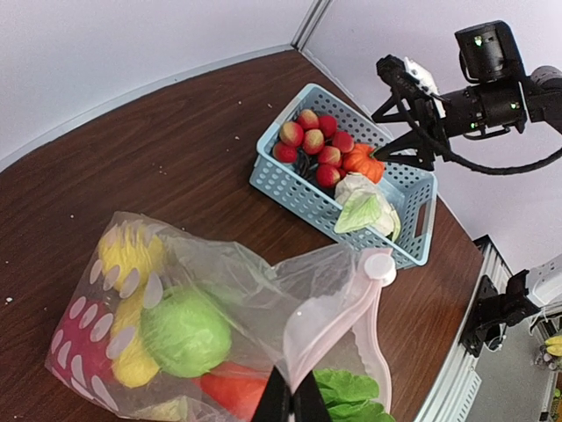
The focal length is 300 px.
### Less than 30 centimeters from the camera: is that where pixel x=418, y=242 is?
no

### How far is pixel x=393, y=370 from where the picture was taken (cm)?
40.1 centimeters

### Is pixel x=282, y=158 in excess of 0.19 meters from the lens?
yes

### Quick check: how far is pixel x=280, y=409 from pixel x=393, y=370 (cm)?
42.0 centimeters

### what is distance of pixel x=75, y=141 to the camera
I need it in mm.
351 millimeters

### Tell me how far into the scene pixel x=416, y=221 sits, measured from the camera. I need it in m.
0.475 meters

